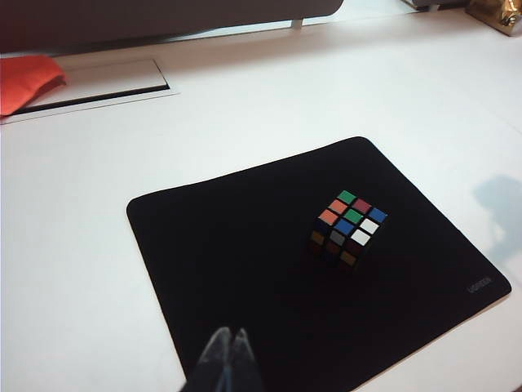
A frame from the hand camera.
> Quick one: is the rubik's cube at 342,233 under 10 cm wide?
Yes.
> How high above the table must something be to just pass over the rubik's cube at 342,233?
About 6.2 cm.
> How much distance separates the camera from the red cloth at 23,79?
About 54.0 cm.
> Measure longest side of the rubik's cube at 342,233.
About 7.9 cm.
